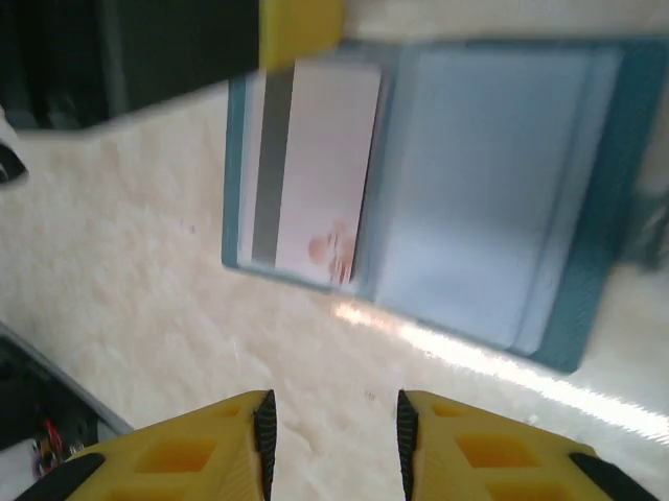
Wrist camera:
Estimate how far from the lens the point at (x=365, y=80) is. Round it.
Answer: about 16 centimetres
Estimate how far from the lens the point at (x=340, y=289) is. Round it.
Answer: about 18 centimetres
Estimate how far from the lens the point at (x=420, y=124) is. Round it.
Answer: about 16 centimetres
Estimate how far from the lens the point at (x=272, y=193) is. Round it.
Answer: about 18 centimetres
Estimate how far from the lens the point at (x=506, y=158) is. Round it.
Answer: about 14 centimetres
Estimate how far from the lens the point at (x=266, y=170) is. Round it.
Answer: about 18 centimetres
